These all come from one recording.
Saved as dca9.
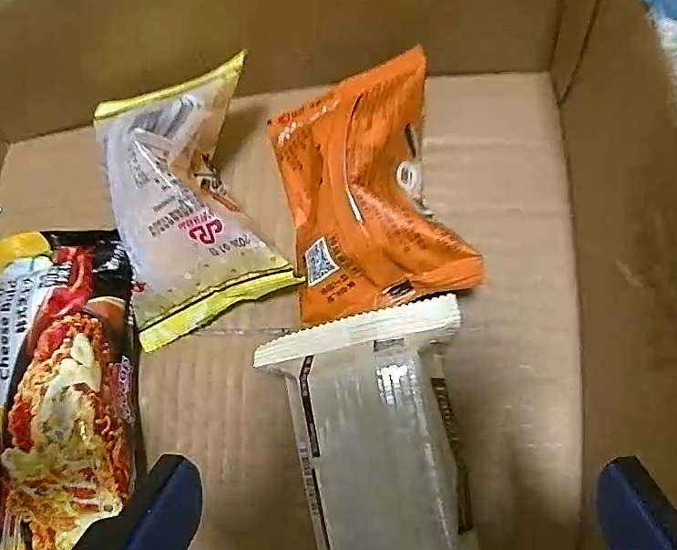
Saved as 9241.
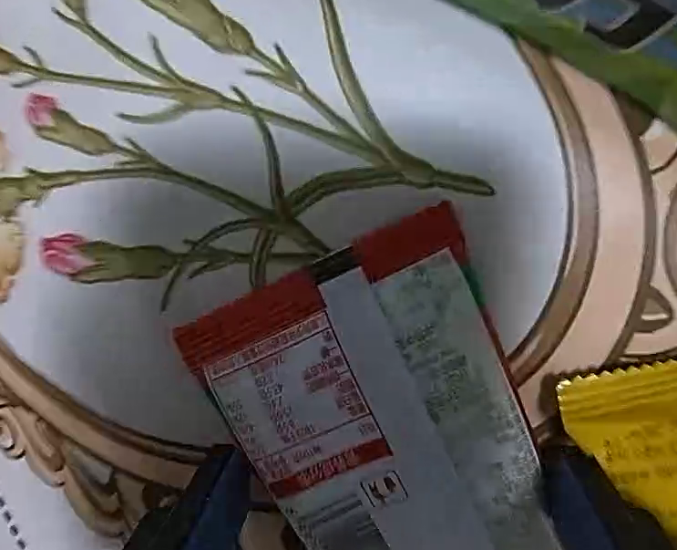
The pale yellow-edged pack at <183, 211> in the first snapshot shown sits twenty centimetres from the camera.
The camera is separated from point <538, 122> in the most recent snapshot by ten centimetres.
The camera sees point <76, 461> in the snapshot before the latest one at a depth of twenty centimetres.
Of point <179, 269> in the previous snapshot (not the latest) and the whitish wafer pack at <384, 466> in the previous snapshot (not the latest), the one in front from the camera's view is the whitish wafer pack at <384, 466> in the previous snapshot (not the latest).
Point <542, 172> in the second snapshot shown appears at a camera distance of ten centimetres.
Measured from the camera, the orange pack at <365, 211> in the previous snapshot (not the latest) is nineteen centimetres away.
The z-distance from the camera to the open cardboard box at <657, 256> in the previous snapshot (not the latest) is fourteen centimetres.
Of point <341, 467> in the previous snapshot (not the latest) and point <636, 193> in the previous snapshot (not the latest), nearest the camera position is point <636, 193> in the previous snapshot (not the latest).
